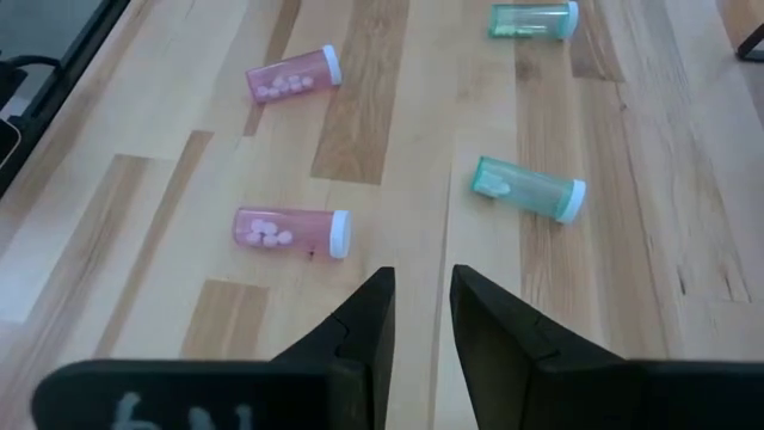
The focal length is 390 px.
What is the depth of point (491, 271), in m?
0.219
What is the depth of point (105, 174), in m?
0.244
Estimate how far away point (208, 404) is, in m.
0.037
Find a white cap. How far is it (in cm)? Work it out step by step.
Pixel: (340, 232)
Edges: (340, 210), (340, 258)
Size in pixels = 258 − 210 = 48 px
Actual size ≈ 2.6 cm
Distance from the camera = focal length × actual size ÷ size in pixels = 390 × 2.6 ÷ 48 = 21.1 cm
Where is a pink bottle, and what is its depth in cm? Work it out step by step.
Pixel: (308, 72)
Edges: (250, 91), (338, 62)
Size in pixels = √((338 − 250)² + (91 − 62)²) = 93 px
Actual size ≈ 6.3 cm
Distance from the camera = focal length × actual size ÷ size in pixels = 390 × 6.3 ÷ 93 = 26.4 cm
